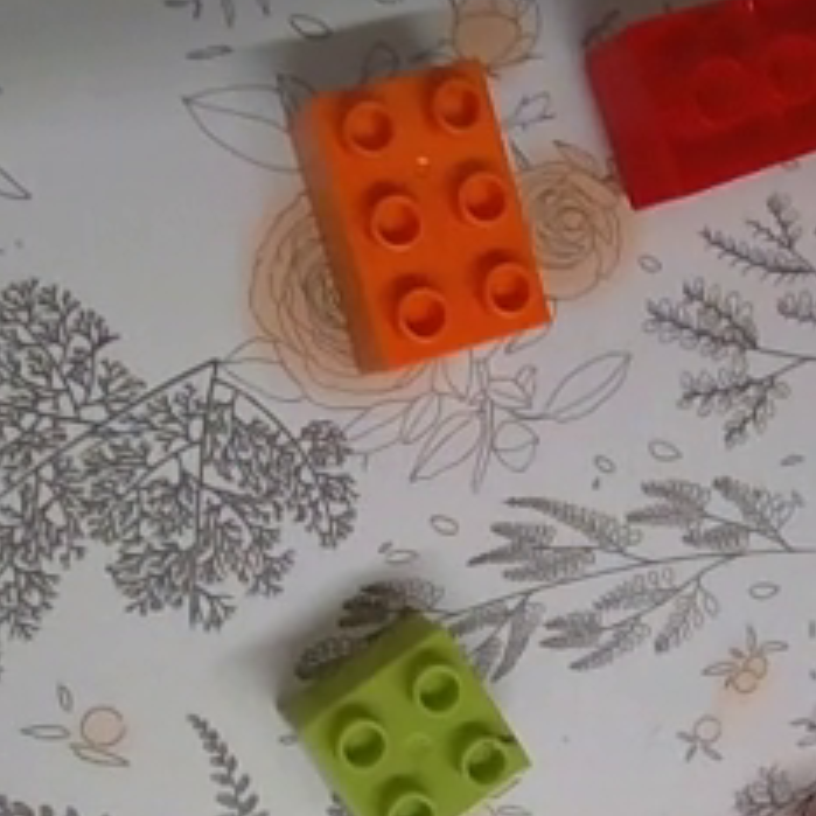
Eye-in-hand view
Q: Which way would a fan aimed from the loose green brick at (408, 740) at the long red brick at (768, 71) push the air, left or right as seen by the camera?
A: Right
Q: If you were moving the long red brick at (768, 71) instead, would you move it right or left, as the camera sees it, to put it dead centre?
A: Left
